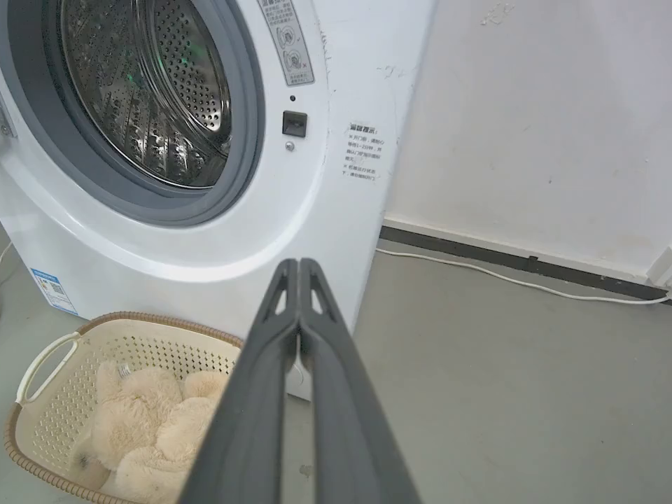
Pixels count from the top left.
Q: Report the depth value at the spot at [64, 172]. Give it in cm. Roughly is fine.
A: Approximately 42 centimeters.
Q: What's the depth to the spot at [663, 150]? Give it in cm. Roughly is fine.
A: Approximately 72 centimeters.
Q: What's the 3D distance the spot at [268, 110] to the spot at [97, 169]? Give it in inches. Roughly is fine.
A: Approximately 12 inches.
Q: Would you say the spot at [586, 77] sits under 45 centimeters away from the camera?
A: No.
